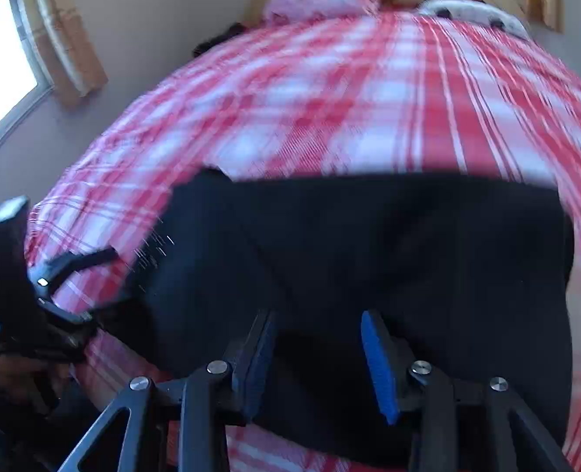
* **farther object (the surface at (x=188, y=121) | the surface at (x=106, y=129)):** surface at (x=106, y=129)
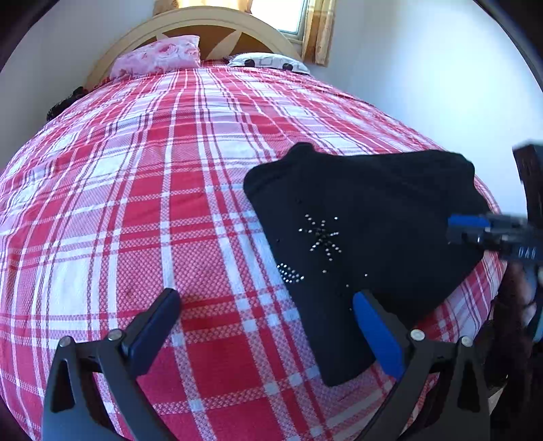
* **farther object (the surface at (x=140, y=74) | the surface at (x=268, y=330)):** surface at (x=140, y=74)
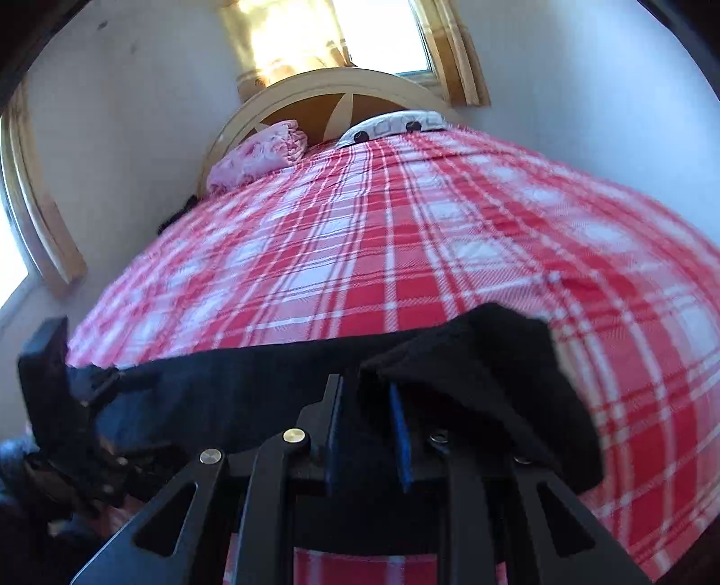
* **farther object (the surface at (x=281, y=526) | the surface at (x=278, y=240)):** surface at (x=278, y=240)
